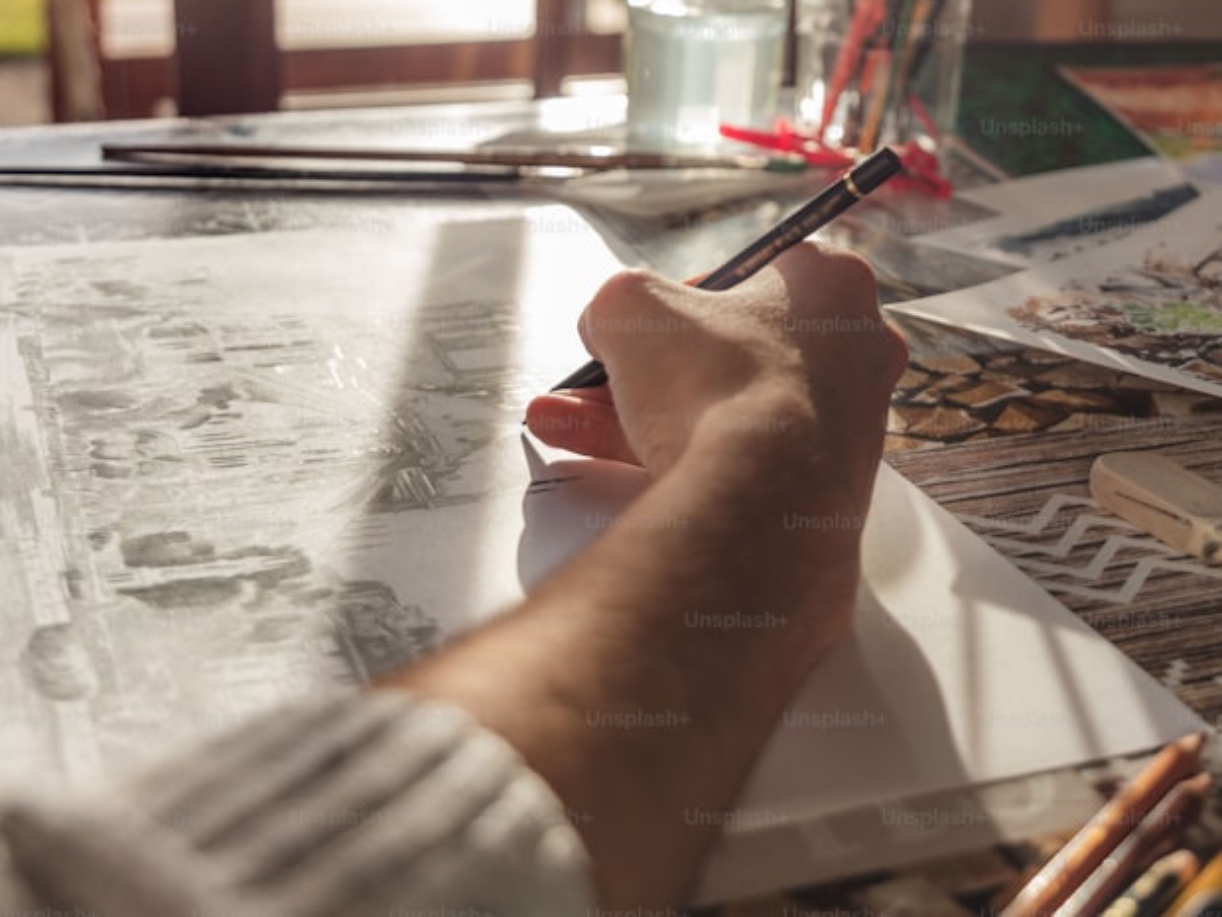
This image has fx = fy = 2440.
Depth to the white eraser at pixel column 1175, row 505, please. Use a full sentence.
The camera sees the white eraser at pixel column 1175, row 505 at a depth of 74.8 centimetres.
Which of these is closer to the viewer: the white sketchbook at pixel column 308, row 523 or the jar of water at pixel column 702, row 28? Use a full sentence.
Of the two, the white sketchbook at pixel column 308, row 523 and the jar of water at pixel column 702, row 28, the one nearest the camera is the white sketchbook.
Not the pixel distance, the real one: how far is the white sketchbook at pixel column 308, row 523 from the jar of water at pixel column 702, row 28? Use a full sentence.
Going straight from the white sketchbook at pixel column 308, row 523 to the jar of water at pixel column 702, row 28 covers 39.5 centimetres.
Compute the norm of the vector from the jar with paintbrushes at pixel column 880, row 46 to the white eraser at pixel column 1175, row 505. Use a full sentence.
Measured in 3D, the distance from the jar with paintbrushes at pixel column 880, row 46 to the white eraser at pixel column 1175, row 505 is 35.4 centimetres.
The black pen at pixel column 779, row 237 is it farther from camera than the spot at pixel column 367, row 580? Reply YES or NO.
YES
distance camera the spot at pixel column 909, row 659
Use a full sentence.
The spot at pixel column 909, row 659 sits 69.7 centimetres from the camera.
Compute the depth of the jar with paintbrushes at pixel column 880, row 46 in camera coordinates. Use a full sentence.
The distance between the lens and the jar with paintbrushes at pixel column 880, row 46 is 105.4 centimetres.
